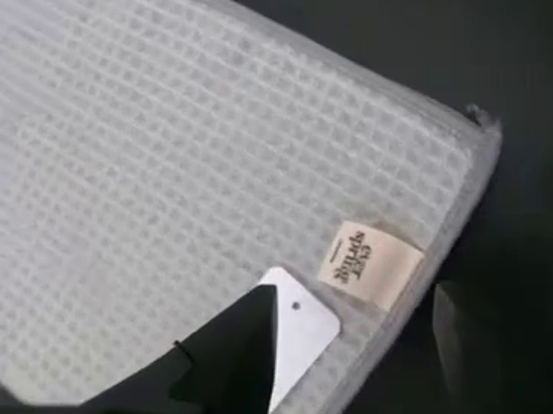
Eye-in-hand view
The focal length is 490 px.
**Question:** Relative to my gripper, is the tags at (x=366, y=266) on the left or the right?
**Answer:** right

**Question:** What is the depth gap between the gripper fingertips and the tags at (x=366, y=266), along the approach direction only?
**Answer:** ~6.5 centimeters

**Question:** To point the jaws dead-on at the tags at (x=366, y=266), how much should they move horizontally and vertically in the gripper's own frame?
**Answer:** 1.1 centimeters right and 2.3 centimeters down

